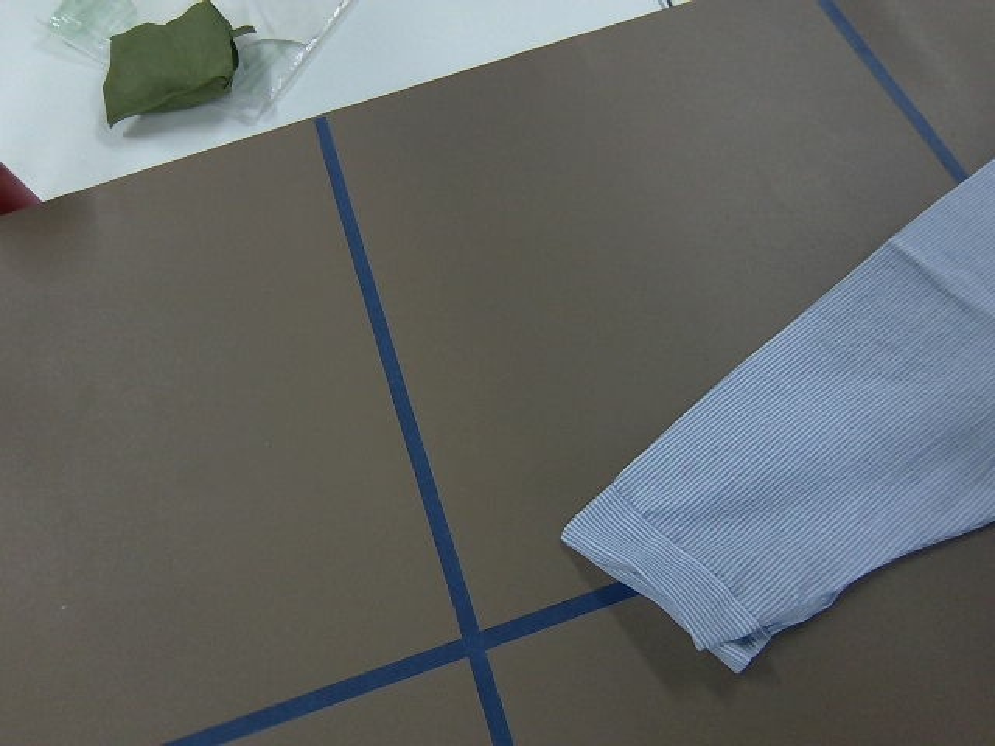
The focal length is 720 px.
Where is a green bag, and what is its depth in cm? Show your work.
Location: (174, 66)
Opposite edges: (103, 87), (232, 41)
Span in pixels = sqrt((232 - 103)**2 + (87 - 41)**2) = 137 px
True span ~ 12.8 cm
Distance from the camera = focal length * true span / span in pixels = 720 * 12.8 / 137 = 67.3 cm
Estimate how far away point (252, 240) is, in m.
0.510
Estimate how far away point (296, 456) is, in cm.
44.2
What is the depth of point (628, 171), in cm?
50.8
